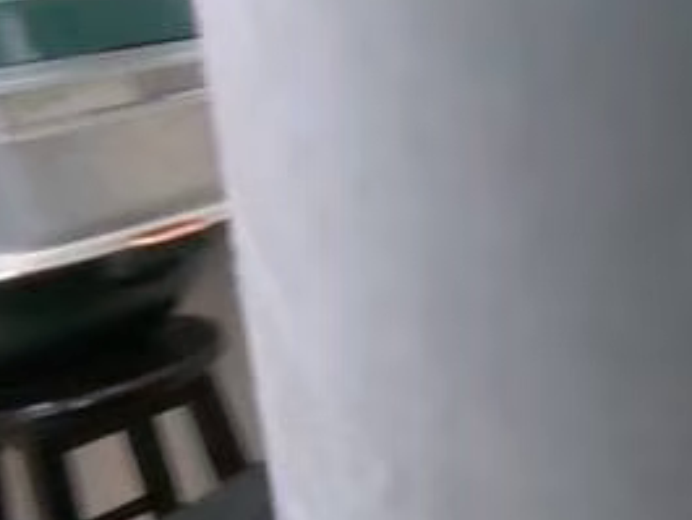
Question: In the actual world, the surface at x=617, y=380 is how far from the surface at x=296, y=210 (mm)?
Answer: 19 mm

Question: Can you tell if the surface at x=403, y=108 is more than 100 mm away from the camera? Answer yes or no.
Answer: no

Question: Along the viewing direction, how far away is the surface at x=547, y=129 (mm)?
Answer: 48 mm

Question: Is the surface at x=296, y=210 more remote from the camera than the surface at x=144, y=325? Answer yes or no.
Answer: no

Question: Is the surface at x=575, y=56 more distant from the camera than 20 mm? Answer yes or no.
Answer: yes

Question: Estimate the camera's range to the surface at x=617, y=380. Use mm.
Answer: 50 mm

